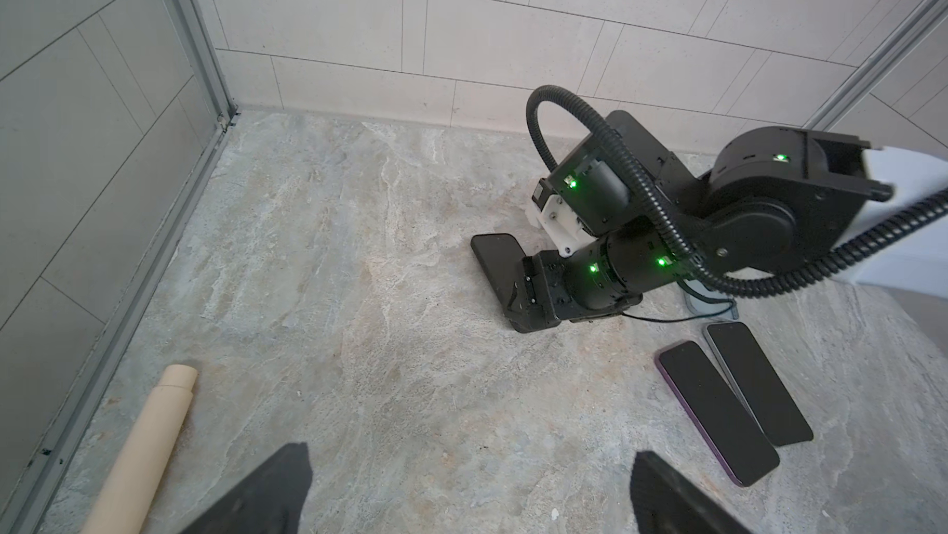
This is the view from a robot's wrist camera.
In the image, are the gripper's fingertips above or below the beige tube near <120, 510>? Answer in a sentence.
The gripper's fingertips appear above the beige tube near <120, 510> in the image.
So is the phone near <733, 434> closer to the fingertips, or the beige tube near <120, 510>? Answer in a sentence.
Between the phone near <733, 434> and the beige tube near <120, 510>, the closer to the fingers is the beige tube.
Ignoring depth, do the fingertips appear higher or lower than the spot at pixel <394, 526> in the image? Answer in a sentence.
In the image, the fingertips appear higher than the spot at pixel <394, 526>.
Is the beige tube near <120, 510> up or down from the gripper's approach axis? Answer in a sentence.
In the gripper's own frame, the vertical direction toward the beige tube near <120, 510> is down.
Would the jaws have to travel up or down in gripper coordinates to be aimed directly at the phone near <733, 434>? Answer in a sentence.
In the gripper frame, pointing straight at the phone near <733, 434> requires the gripper to move down.
